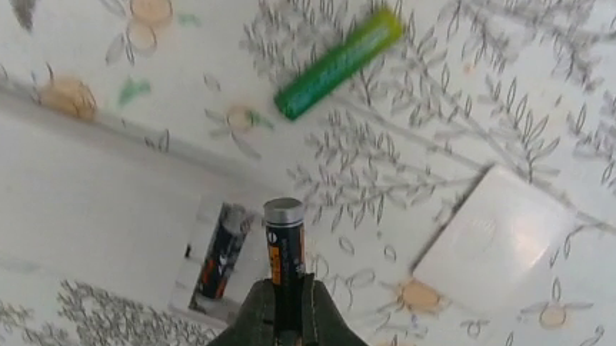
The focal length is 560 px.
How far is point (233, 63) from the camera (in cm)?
17.3
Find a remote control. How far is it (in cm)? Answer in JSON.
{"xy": [53, 193], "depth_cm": 17.9}
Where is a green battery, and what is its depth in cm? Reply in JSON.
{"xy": [339, 62], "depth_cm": 16.1}
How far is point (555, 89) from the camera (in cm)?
16.7
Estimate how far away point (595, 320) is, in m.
0.202
